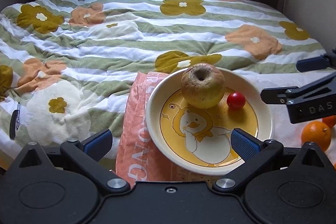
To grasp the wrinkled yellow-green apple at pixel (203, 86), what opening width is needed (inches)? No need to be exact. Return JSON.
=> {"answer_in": 3}
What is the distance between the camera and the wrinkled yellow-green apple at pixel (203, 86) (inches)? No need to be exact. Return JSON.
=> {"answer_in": 10}
